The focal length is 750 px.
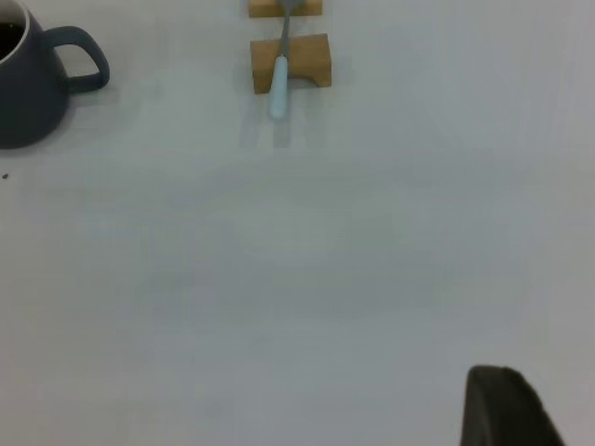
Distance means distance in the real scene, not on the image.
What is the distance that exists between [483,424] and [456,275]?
1.344 feet

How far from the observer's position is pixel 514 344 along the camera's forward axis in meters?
0.48

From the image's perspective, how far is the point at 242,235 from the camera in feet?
1.72

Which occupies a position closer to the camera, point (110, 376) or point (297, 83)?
point (110, 376)

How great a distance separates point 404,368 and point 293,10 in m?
0.31

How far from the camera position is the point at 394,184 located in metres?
0.54

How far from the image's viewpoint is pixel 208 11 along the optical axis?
2.053 feet

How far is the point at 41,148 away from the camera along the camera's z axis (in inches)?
22.12

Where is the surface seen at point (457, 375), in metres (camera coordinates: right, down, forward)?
(0.100, 0.095, 0.475)

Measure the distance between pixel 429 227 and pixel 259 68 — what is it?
0.17m

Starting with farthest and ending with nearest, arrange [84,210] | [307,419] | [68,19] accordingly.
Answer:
1. [68,19]
2. [84,210]
3. [307,419]

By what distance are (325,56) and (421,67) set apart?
3.17 inches

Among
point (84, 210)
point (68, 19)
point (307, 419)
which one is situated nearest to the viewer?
point (307, 419)

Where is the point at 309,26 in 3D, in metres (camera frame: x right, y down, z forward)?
(0.010, -0.162, 0.616)

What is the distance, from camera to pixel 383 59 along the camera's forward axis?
59.7 centimetres

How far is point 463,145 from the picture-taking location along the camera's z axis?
0.56 meters

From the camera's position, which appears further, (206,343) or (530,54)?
(530,54)

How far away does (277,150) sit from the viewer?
55.8cm

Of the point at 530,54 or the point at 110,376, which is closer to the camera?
the point at 110,376

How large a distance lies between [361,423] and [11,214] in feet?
0.94

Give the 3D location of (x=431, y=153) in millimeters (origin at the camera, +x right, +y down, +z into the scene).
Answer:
(98, -51, 555)

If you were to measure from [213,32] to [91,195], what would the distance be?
0.574 feet

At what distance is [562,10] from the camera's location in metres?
0.62
